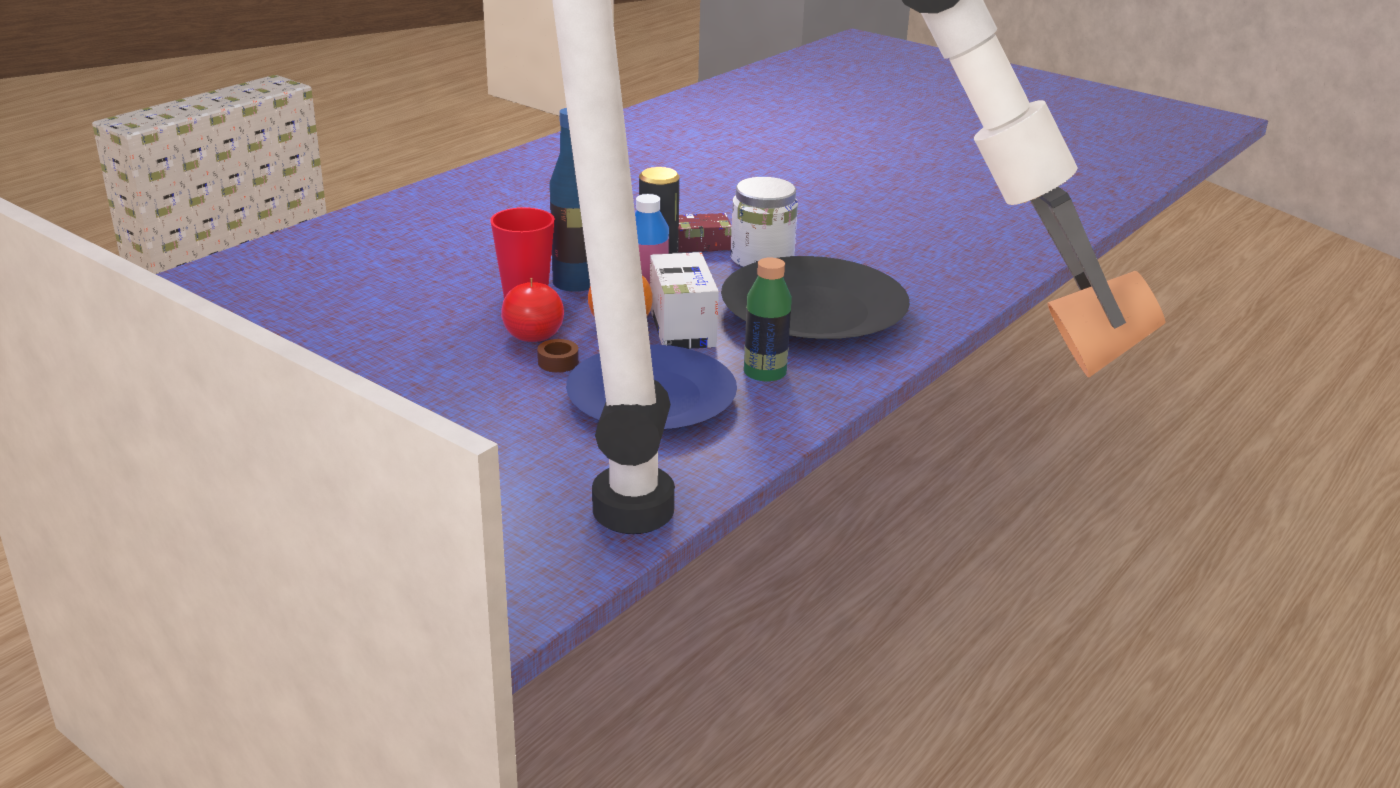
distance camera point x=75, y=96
4.25m

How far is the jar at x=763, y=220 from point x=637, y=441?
0.61m

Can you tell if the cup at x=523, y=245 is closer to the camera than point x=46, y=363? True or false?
false

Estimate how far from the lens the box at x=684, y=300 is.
1.58m

